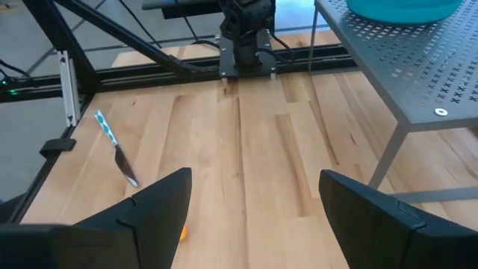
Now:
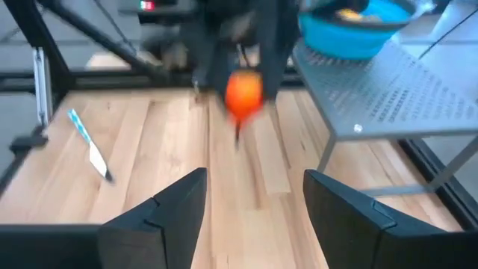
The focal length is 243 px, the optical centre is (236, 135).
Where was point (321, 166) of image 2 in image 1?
[384, 161]
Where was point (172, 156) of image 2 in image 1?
[201, 155]
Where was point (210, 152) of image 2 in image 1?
[242, 150]
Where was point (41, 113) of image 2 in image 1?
[69, 115]
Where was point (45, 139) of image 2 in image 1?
[73, 142]
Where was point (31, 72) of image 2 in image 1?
[58, 74]
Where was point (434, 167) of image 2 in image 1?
out of view
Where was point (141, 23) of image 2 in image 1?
[166, 19]
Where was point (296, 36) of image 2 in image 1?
moved
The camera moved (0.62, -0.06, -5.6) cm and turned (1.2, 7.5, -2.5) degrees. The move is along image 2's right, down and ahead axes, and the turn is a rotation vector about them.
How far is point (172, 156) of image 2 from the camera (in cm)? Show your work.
In image 1: (201, 155)
Lens distortion: small
Corrected for the turn = (201, 155) rotated by (-1.2, -7.5, 2.5) degrees = (167, 158)
Disparity in x = 167 - 172 = -5 px, too small to triangulate
Depth ≈ 45.0 cm
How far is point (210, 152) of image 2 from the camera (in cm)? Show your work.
In image 1: (242, 150)
Lens distortion: small
Corrected for the turn = (242, 150) rotated by (-1.2, -7.5, 2.5) degrees = (209, 155)
Disparity in y = 155 - 152 = 3 px, too small to triangulate
Depth ≈ 45.9 cm
